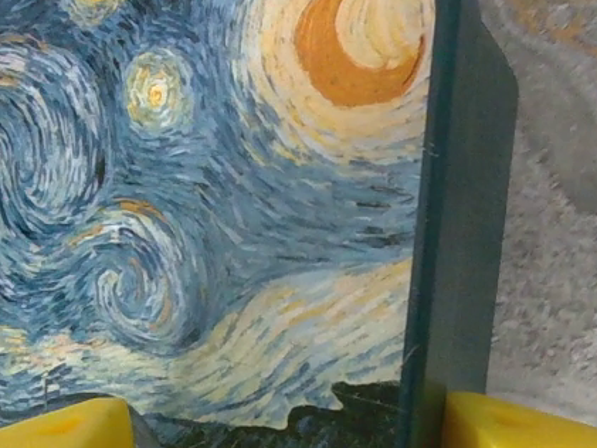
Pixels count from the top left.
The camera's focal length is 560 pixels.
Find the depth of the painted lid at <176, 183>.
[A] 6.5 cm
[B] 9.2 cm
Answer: B
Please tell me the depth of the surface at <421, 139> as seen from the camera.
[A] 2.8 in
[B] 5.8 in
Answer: A
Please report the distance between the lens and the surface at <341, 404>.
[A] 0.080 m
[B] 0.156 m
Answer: A
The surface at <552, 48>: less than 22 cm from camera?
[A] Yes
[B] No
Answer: A
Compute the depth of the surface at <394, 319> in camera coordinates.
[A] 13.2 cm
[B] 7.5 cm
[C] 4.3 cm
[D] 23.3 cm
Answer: B
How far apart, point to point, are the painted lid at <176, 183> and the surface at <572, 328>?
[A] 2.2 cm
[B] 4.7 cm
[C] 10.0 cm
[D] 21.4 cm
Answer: C
